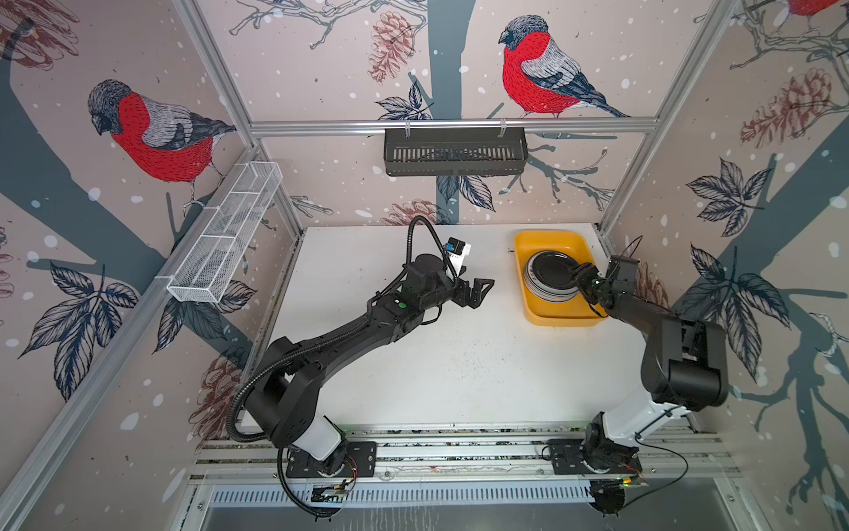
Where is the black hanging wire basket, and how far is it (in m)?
(478, 154), 1.069 m
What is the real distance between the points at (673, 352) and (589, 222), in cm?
83.5
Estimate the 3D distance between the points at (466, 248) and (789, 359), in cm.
63.6
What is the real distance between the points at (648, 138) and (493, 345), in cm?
77.3
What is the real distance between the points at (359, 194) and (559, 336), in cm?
81.1
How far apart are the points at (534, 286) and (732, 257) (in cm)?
45.8
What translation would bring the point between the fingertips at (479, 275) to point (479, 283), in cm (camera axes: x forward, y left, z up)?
-10.1, 1.3, -1.1
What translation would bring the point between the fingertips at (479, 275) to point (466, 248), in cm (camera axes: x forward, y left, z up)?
-8.5, 3.9, 6.7
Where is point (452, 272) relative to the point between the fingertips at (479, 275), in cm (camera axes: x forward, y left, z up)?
-12.0, 7.3, 1.4
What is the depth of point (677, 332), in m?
0.496
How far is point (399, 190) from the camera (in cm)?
114.7
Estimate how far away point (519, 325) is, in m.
0.970
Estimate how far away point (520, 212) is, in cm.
122.2
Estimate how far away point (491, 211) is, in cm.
122.7
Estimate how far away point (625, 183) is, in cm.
109.1
